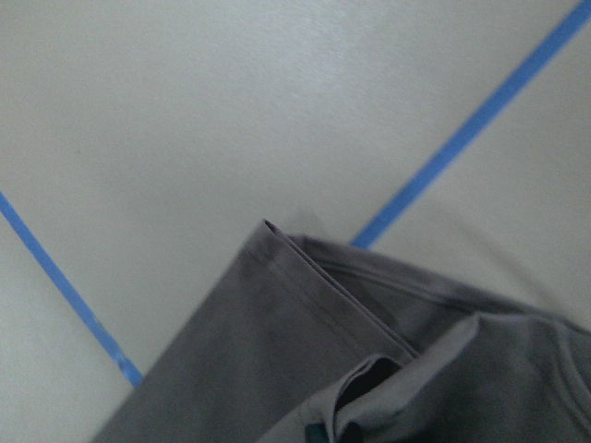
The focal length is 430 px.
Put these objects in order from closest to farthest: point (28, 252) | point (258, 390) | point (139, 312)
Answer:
point (258, 390) → point (139, 312) → point (28, 252)

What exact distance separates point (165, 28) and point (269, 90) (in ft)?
0.27

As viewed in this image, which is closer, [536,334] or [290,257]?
[536,334]

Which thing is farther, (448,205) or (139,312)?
(139,312)

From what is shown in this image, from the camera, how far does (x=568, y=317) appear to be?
0.631 feet

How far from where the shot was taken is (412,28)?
0.22m

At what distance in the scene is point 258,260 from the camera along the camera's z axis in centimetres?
23.9

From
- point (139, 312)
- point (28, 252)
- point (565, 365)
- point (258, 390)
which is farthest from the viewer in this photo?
point (28, 252)

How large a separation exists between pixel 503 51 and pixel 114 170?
23.1cm

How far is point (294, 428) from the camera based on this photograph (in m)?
0.17

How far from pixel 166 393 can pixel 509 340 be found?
187 mm

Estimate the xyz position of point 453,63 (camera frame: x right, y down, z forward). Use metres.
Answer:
(0.079, -0.079, 0.215)

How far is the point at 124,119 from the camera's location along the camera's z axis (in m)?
0.27

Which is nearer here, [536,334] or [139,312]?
[536,334]

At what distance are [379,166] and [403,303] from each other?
0.232 ft

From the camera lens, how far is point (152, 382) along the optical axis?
253mm

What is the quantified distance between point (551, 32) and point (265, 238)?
174 mm

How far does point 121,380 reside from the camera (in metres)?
0.26

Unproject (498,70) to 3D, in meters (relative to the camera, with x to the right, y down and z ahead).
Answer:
(0.099, -0.073, 0.209)

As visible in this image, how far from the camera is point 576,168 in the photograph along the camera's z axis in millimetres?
195

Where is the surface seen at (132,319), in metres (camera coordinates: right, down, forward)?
(-0.100, 0.061, 0.259)

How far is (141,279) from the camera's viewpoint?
0.851 feet

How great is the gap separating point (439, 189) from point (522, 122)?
0.05 m
